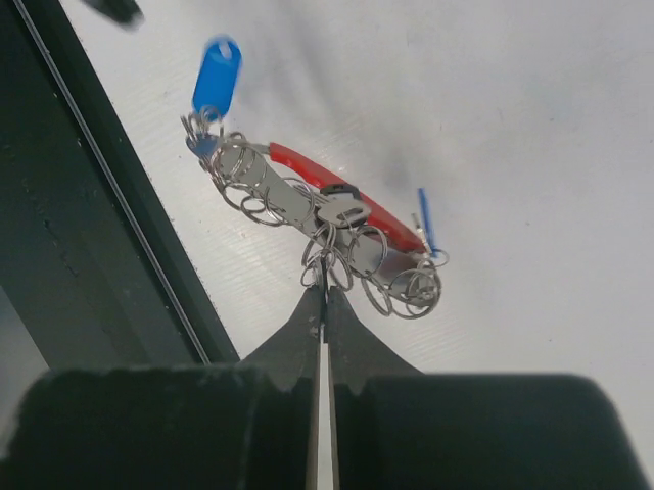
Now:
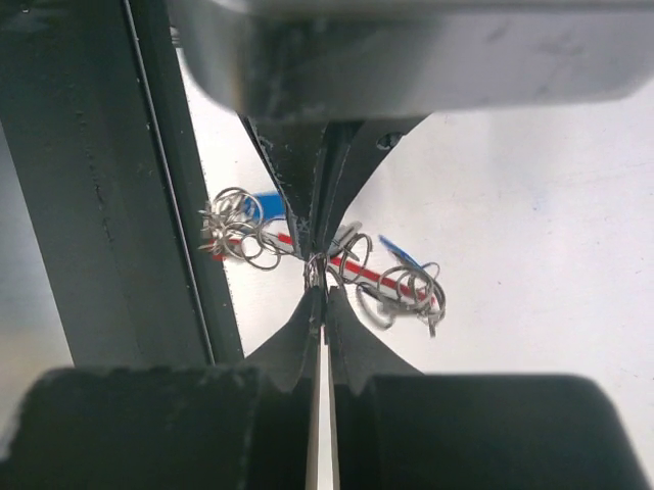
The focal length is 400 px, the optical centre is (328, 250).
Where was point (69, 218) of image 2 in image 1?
[29, 262]
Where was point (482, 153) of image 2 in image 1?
[465, 67]
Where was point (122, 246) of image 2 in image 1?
[87, 279]
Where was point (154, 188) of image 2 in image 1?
[103, 208]
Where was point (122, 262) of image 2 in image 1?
[92, 297]
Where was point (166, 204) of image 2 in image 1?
[119, 223]
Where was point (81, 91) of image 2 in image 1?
[0, 123]
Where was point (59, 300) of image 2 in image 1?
[43, 350]
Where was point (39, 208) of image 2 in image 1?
out of view
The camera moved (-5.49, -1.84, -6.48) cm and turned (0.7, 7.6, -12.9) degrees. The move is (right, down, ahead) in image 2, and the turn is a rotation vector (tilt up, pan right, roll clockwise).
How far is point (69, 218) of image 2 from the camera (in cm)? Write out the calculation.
Match in image 1: (29, 262)
Lens distortion: small
With the camera's turn undone = (29, 262) rotated by (-0.7, -7.6, 12.9) degrees = (-58, 187)
Shift in x = -58 − 69 = -127 px
Pixels from centre = -58 − 328 = -386 px
Depth = (focal length × move right − pixels from centre × move ahead) ÷ shift = (400 × (-5.49) − (-386) × (-6.48)) ÷ (-127) = (-2196 − 2501.28) ÷ (-127) = -4697.28 ÷ (-127) = 37.0 cm
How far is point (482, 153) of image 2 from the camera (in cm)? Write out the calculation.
Match in image 1: (465, 67)
Lens distortion: small
With the camera's turn undone = (465, 67) rotated by (-0.7, -7.6, 12.9) degrees = (442, 108)
Shift in y = 108 − 153 = -45 px
Pixels from centre = 108 − 250 = -142 px
Depth = (focal length × move down − pixels from centre × move ahead) ÷ shift = (400 × (-1.84) − (-142) × (-6.48)) ÷ (-45) = (-736 − 920.16) ÷ (-45) = -1656.16 ÷ (-45) = 36.8 cm
